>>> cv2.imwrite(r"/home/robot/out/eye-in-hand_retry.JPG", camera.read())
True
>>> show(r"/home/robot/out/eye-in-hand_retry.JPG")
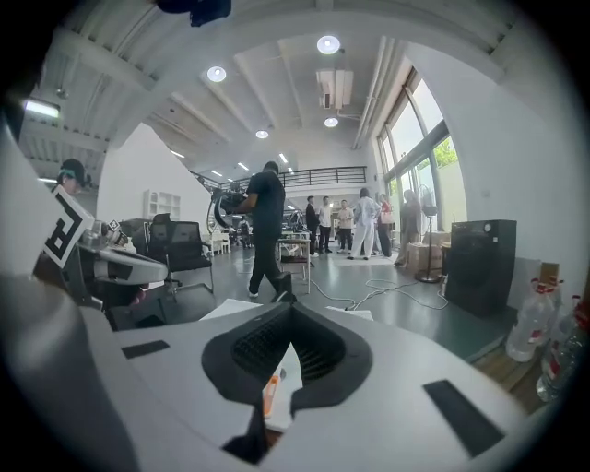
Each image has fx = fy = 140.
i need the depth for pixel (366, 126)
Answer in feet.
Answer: around 12.3 ft
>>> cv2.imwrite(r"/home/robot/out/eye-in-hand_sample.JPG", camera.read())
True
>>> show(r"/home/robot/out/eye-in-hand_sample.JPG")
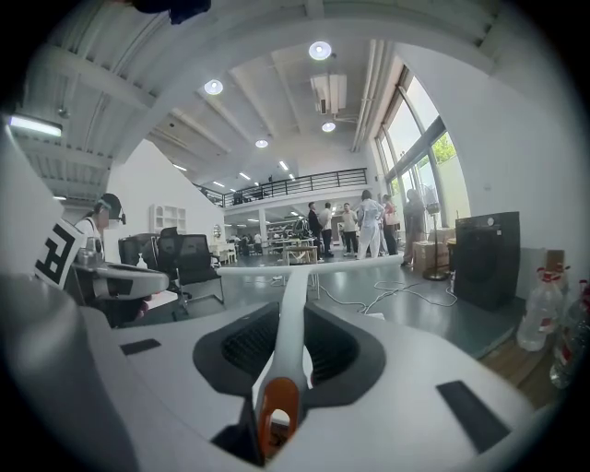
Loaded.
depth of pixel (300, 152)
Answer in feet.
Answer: around 19.0 ft
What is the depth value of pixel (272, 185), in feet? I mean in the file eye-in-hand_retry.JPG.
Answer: around 4.5 ft
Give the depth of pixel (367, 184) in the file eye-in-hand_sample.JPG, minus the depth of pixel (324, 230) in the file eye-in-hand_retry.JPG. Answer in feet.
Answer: 3.0 ft
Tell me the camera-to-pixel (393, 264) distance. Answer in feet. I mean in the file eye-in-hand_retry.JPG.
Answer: around 8.4 ft
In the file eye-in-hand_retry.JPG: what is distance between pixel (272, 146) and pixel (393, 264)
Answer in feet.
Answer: around 21.5 ft
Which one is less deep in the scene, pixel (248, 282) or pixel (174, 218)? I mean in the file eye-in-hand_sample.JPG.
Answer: pixel (248, 282)
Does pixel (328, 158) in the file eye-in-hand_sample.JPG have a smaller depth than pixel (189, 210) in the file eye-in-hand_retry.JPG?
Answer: no
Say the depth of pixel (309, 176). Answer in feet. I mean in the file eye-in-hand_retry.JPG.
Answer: around 18.6 ft
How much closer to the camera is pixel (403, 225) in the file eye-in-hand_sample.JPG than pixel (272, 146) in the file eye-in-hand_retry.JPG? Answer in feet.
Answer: 7.4 ft
